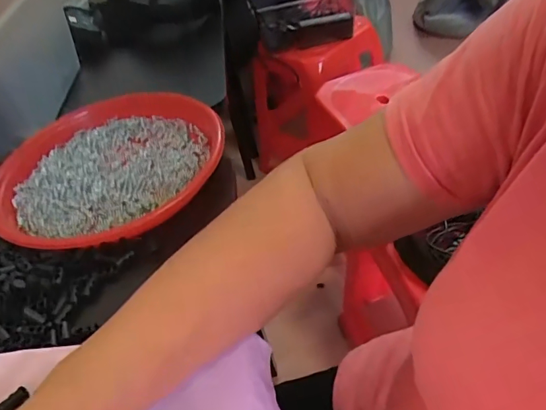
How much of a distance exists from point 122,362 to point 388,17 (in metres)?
2.045

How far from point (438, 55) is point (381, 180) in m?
2.406

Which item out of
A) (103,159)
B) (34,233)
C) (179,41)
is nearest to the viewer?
(34,233)

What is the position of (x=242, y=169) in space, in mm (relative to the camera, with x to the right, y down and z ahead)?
(-115, -136, 1742)

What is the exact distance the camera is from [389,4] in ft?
6.464

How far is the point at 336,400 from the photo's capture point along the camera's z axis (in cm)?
45.0

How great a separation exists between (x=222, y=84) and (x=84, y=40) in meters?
0.356

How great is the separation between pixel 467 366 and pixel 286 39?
44.31 inches

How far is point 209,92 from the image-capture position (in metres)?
1.027

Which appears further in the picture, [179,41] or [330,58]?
[330,58]

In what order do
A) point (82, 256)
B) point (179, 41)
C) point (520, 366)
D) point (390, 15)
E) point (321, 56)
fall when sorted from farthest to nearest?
point (390, 15) > point (321, 56) > point (179, 41) > point (82, 256) > point (520, 366)

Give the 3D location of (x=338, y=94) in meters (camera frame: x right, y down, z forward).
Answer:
(0.157, -0.263, 1.067)

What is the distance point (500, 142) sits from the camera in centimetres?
23.7

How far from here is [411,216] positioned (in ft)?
1.054

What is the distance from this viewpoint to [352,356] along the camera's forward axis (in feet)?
1.614

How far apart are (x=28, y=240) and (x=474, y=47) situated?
0.387 m

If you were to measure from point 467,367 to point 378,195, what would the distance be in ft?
0.405

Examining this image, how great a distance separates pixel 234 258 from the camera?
0.287m

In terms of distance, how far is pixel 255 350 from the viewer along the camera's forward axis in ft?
1.059

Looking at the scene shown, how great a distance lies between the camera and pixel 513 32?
0.225 metres

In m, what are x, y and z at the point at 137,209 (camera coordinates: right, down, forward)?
(-0.129, 0.004, 0.437)

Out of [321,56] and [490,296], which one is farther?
[321,56]
